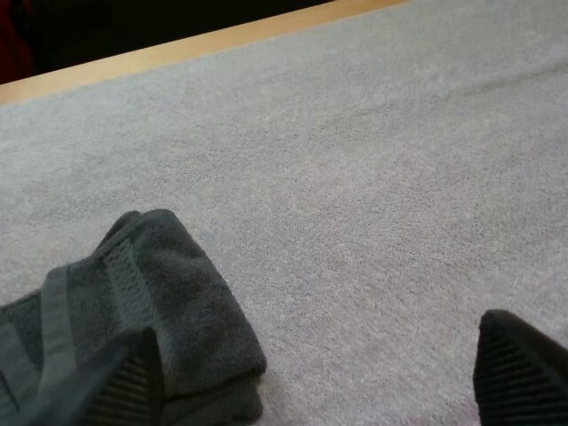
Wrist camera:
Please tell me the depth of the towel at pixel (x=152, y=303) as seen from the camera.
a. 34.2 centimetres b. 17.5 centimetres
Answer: a.
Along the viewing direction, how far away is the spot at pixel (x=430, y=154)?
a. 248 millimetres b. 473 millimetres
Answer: b.
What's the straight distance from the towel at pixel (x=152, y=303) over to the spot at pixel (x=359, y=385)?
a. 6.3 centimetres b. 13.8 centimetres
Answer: b.
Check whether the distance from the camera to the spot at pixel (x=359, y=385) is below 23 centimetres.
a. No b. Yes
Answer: a.
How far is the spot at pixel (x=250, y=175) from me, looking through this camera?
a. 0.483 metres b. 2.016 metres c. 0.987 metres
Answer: a.
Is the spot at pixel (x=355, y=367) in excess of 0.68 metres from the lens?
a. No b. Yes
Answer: a.
